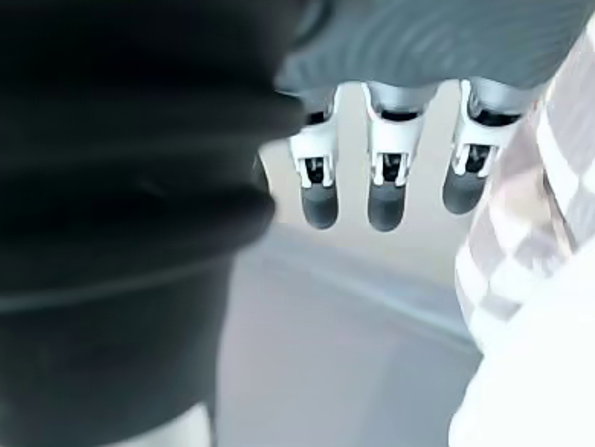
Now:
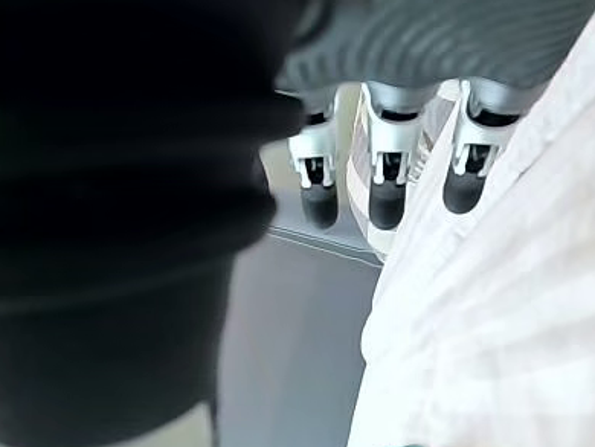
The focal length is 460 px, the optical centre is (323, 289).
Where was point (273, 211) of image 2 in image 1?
on the gripper
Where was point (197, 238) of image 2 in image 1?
on the gripper
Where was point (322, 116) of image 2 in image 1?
on the gripper
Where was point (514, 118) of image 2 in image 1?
on the gripper
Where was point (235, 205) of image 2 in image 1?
on the gripper
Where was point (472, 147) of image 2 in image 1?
on the gripper
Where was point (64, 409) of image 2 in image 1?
on the gripper
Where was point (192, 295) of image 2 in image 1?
on the gripper
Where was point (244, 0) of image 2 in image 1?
on the gripper
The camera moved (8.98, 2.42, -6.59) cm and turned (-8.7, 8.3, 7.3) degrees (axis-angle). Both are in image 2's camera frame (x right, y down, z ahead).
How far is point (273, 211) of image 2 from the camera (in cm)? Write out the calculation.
In image 1: it moves with the camera, so can't triangulate
Depth ~ 6.5 cm
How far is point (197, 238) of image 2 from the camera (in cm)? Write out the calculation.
In image 1: it moves with the camera, so can't triangulate
Depth ~ 5.8 cm
